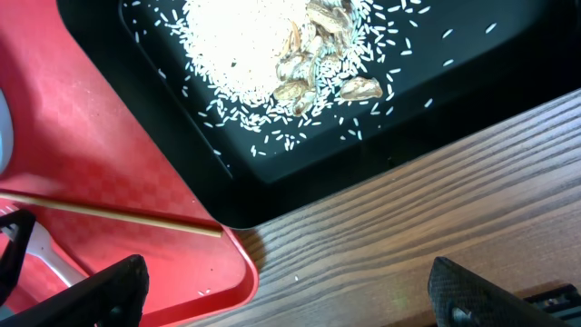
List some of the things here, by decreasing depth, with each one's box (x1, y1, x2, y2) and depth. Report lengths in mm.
1. red tray: [0, 0, 258, 326]; 243 mm
2. brown shell: [273, 80, 309, 100]; 202 mm
3. brown shell: [340, 77, 383, 101]; 198 mm
4. black tray: [57, 0, 581, 229]; 186 mm
5. brown shell: [307, 3, 342, 34]; 176 mm

